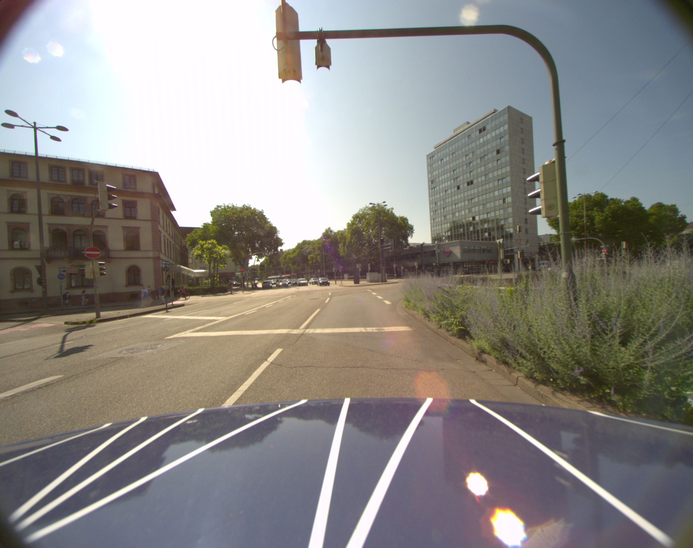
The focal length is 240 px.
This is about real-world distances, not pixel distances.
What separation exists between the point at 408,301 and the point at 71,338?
12600 millimetres

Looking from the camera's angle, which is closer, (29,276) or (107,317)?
(107,317)

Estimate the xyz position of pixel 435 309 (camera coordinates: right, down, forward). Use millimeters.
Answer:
(2357, 875, 6571)

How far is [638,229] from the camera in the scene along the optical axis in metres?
62.9

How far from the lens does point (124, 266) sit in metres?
28.8

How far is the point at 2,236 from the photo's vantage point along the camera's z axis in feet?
80.0

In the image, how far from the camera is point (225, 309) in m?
15.1

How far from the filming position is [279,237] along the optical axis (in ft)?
195

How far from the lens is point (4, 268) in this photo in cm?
2438

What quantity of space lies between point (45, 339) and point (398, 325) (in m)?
13.0

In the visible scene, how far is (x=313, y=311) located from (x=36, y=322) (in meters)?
17.2

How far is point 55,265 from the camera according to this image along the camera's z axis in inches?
1023

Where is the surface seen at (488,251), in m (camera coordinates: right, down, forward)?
(38.09, -6.78, 65.94)

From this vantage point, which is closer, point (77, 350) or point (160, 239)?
point (77, 350)

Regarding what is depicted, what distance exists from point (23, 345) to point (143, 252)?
85.1 feet

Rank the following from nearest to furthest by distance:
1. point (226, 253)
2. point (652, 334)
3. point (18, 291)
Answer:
point (652, 334), point (18, 291), point (226, 253)

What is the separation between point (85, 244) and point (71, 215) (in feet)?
10.7

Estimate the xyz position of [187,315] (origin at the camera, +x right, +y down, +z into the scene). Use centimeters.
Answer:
(-853, 208, 1294)

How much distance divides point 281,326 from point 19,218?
3617cm

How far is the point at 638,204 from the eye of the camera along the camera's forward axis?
62439mm

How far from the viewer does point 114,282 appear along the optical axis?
1114 inches

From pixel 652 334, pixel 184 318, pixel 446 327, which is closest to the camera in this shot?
pixel 652 334
